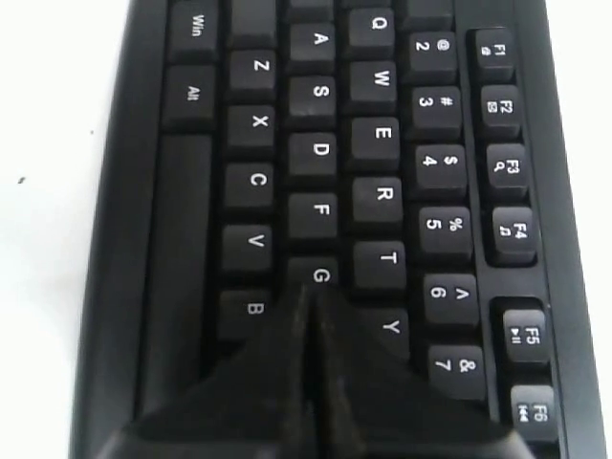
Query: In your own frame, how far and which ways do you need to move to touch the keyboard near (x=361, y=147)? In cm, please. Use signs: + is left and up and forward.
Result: (-1.6, 4.1, 4.0)
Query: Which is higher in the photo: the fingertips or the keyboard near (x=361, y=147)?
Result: the keyboard near (x=361, y=147)
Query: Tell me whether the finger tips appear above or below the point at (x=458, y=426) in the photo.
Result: above
